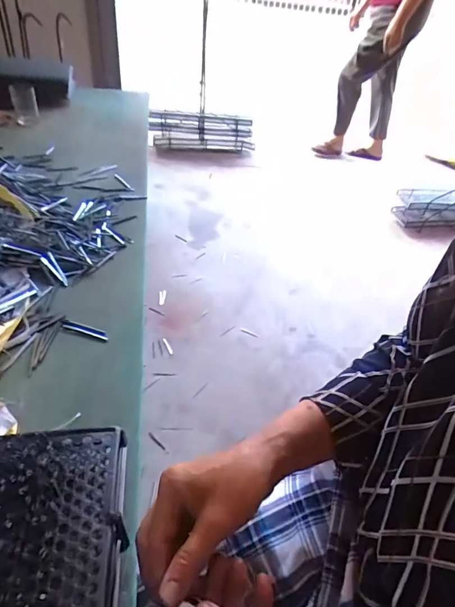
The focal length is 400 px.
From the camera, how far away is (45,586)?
284 mm

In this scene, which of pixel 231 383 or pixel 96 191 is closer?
pixel 96 191

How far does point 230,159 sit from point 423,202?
126.3 centimetres

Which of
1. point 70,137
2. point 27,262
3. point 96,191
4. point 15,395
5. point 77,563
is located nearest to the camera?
point 77,563

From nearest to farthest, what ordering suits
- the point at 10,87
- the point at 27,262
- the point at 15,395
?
the point at 15,395 → the point at 27,262 → the point at 10,87

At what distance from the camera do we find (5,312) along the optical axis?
1.792 feet

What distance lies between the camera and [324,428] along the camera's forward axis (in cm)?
34.9

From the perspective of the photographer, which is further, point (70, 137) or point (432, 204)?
point (432, 204)

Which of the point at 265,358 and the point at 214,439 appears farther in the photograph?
the point at 265,358

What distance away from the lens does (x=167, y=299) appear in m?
1.531

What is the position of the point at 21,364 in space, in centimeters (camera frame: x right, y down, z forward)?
(-26.0, 7.7, 50.8)

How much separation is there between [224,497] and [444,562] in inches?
5.89

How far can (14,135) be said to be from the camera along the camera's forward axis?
3.880ft

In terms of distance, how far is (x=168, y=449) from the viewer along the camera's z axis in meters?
1.088

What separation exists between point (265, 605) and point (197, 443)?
844mm

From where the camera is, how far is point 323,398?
1.197ft

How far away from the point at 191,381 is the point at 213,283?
1.782ft

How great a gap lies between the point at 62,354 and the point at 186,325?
38.07 inches

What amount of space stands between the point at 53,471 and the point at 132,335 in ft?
0.814

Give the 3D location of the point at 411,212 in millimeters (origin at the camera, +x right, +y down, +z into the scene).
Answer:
(961, -477, 2100)

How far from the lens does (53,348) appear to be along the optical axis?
0.532 meters

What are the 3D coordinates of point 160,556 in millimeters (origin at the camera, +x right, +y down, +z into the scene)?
(-48, 180, 286)

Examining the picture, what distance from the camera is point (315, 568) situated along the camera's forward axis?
0.383 meters
